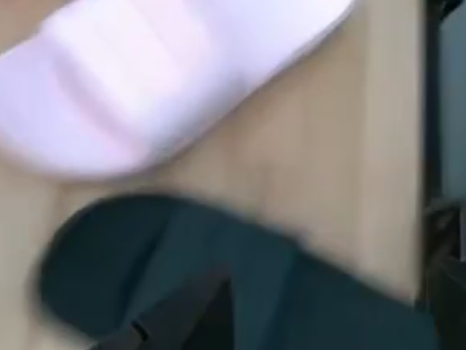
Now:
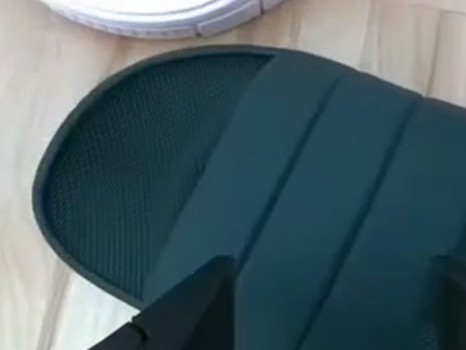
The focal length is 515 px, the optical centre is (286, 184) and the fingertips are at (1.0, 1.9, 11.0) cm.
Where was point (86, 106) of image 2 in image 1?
[71, 226]
